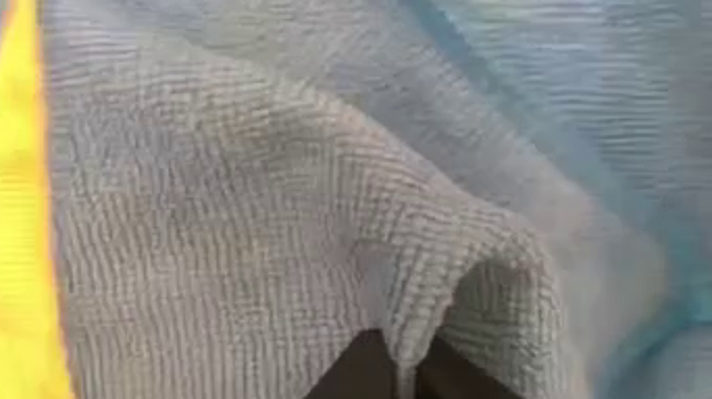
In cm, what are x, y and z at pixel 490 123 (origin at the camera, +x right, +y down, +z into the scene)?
(2.4, -1.3, 12.1)

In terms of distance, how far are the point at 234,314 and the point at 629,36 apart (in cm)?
8.1

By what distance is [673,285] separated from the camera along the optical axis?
12.8 centimetres

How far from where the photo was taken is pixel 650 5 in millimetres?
114

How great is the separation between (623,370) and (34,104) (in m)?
0.125

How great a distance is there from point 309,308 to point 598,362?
6.1 cm

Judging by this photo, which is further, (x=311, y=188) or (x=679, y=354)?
(x=679, y=354)

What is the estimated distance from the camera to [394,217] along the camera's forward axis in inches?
3.94

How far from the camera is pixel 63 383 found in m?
0.135

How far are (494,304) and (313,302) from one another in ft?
0.094

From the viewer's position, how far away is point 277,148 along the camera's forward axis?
0.354 feet

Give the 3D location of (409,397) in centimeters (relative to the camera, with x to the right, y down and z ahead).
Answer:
(0.7, 2.7, 8.9)

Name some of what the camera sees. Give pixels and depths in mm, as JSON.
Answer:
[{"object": "teal towel", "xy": [502, 131], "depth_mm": 121}]

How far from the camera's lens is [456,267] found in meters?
0.094

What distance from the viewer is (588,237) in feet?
0.406

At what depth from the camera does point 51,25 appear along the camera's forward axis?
0.376ft

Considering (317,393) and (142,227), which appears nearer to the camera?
(317,393)
